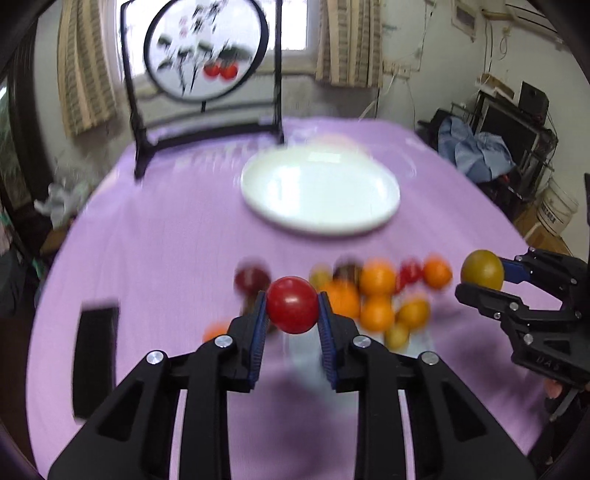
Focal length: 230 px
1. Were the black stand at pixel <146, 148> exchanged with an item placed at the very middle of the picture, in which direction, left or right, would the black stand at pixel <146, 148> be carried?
right
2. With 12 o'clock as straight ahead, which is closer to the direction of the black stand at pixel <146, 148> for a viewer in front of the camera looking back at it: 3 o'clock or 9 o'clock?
3 o'clock
